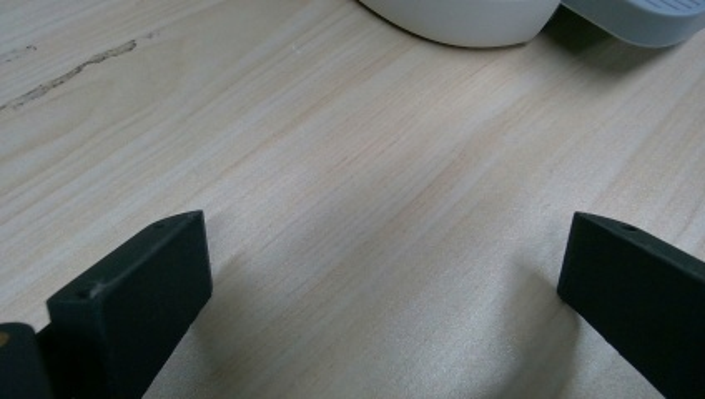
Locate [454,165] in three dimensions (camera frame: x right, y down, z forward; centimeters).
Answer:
(3.3, -1.1, 11.5)

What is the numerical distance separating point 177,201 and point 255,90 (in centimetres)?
4.8

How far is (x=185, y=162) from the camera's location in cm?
11.6

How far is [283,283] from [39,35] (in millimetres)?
144

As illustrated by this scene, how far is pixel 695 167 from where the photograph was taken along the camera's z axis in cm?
11.5

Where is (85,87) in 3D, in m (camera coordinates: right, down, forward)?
(-0.097, -0.041, 0.130)

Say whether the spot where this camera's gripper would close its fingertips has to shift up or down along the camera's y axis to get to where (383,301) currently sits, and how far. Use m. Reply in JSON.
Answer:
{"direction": "down", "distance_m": 0.020}

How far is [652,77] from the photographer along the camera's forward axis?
13.2 cm

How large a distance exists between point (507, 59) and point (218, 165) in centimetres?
11.3

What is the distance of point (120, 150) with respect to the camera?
0.118 meters

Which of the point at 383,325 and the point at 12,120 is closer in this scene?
the point at 383,325

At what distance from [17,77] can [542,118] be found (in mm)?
190

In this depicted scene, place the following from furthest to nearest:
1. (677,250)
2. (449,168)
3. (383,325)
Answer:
(449,168) > (383,325) > (677,250)

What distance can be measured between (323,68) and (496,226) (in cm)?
8.3

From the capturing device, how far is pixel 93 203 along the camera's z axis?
110 mm

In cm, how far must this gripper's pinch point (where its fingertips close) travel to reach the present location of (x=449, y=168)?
2.7

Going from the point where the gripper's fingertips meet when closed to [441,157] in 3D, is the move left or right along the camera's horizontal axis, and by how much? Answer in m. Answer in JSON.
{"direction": "right", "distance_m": 0.019}

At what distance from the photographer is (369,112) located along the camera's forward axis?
0.125m

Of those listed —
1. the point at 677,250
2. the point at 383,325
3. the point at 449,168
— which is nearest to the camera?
the point at 677,250

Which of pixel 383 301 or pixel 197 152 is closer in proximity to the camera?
pixel 383 301

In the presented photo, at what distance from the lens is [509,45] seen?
0.458 ft

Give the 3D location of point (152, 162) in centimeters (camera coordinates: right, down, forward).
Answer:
(-6.5, -1.2, 11.6)

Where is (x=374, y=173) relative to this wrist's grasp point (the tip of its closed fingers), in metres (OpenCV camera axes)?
(-0.003, -0.016, 0.001)

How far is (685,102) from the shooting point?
0.127 m

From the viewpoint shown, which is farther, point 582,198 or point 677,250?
point 582,198

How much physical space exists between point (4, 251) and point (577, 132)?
0.593 ft

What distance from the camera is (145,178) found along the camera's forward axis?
0.113m
